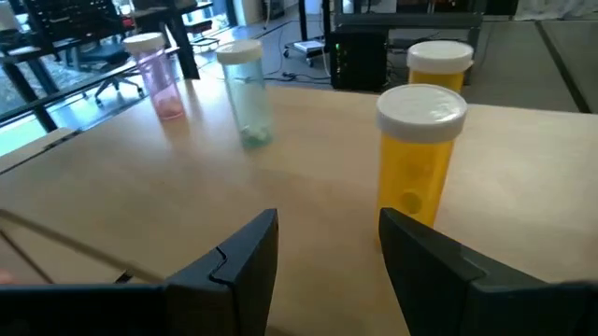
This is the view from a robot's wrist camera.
**Would shifting the gripper slightly rightward, as seen by the camera, bring it nearer to the pink bottle at (144, 45)?**
No.

**If the arm must grab whichever item is horizontally nearer the left edge of the image, which does it take, the pink bottle at (144, 45) or the white cap at (422, 108)?**
The pink bottle.

**If the robot turns its camera a little to the right, does the white cap at (422, 108) move toward the middle of the view?**
Yes.

**Trimming the image from the bottom edge upward, which of the pink bottle at (144, 45) or the white cap at (422, 108) stays visible longer?**
The pink bottle.

**Does the white cap at (422, 108) fail to be nearer the lens than the pink bottle at (144, 45)?**
No.

